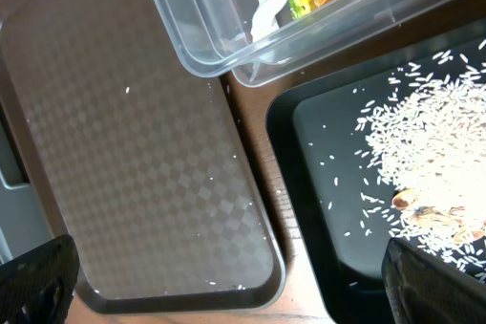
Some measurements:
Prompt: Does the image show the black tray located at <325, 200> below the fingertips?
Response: No.

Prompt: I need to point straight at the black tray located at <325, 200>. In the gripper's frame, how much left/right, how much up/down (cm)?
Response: The in-plane displacement from the gripper axis to the black tray located at <325, 200> amounts to 7.9 centimeters to the right and 6.9 centimeters down.

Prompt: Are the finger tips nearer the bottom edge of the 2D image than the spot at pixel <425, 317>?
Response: No.

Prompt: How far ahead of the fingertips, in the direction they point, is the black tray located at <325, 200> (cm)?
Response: The forward distance from the fingertips along the tool axis to the black tray located at <325, 200> is 14.0 centimeters.

